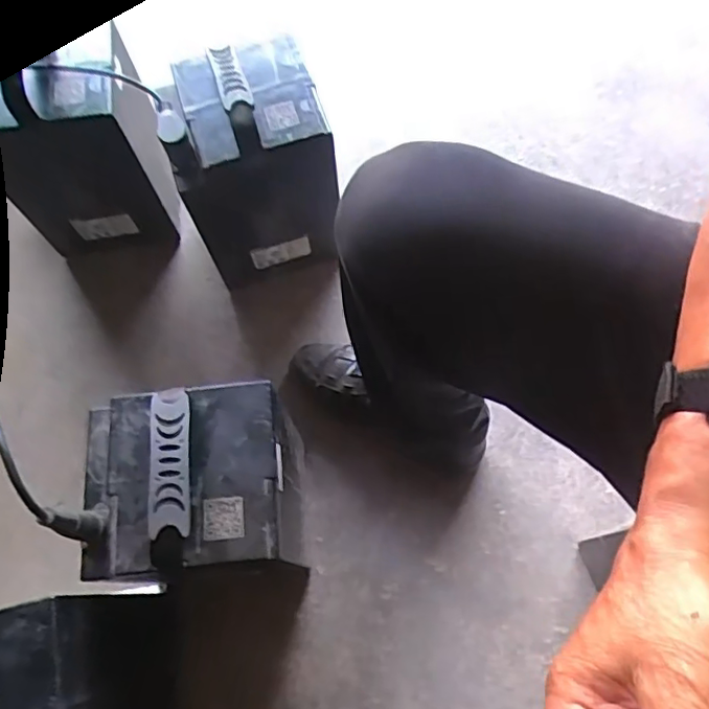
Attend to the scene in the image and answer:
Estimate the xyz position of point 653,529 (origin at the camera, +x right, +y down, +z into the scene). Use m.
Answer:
(0.129, 0.076, 0.267)

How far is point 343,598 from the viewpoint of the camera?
2.364 ft

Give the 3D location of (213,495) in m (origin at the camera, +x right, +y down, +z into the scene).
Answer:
(-0.118, 0.118, 0.516)

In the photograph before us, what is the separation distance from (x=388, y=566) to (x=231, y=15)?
2.743ft

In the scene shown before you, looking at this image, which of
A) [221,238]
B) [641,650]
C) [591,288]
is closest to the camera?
[641,650]

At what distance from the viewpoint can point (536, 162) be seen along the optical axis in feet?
2.986

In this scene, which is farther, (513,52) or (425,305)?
(513,52)

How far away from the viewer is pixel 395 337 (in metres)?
0.430

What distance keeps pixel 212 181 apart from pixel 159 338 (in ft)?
0.855

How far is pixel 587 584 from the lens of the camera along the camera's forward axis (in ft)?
2.353

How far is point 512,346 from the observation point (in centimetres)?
42.3

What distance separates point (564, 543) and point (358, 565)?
0.810 feet

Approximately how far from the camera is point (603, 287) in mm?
388

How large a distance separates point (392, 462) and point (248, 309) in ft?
0.943

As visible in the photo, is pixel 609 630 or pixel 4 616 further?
pixel 4 616

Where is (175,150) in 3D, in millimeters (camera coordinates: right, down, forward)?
(-184, -210, 631)

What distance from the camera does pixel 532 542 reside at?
73.7 centimetres

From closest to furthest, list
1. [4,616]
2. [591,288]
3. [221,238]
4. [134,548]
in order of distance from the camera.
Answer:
[591,288]
[4,616]
[134,548]
[221,238]

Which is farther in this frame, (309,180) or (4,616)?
(309,180)

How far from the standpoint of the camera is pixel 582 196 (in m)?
0.372

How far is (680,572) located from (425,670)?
523 mm

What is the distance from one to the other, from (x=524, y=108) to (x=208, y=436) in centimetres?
72.6

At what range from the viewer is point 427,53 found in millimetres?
745
